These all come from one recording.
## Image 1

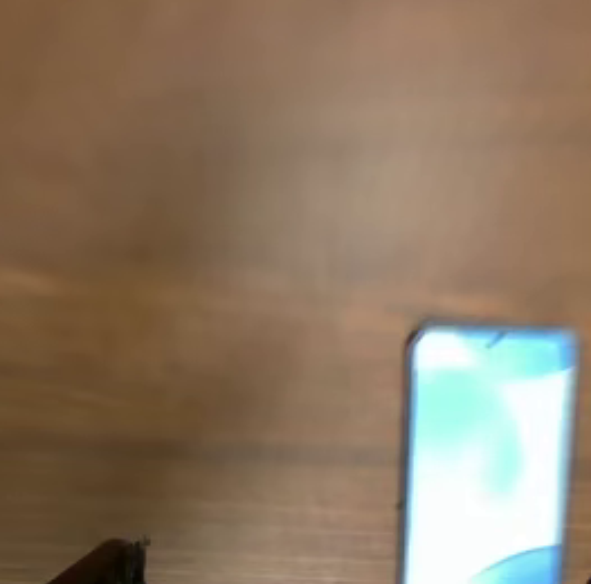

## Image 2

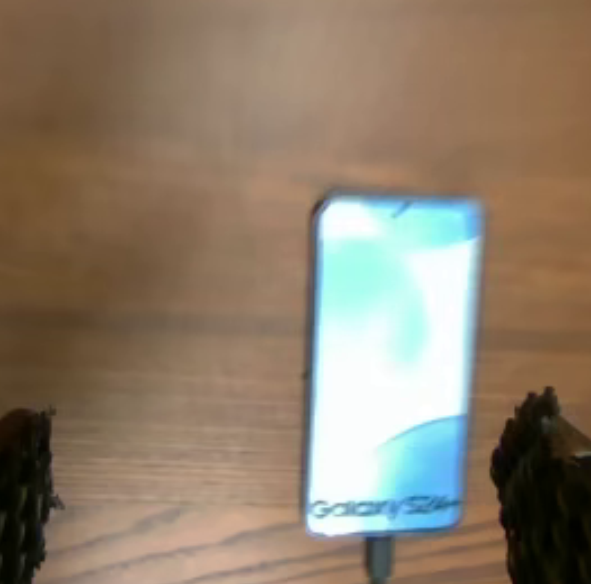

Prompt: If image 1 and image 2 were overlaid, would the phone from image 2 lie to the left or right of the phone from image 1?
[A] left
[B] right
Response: [A]

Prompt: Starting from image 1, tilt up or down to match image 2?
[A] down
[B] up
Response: [A]

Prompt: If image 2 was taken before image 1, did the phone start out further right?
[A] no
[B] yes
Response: [A]

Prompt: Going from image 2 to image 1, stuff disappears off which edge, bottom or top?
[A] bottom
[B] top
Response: [A]

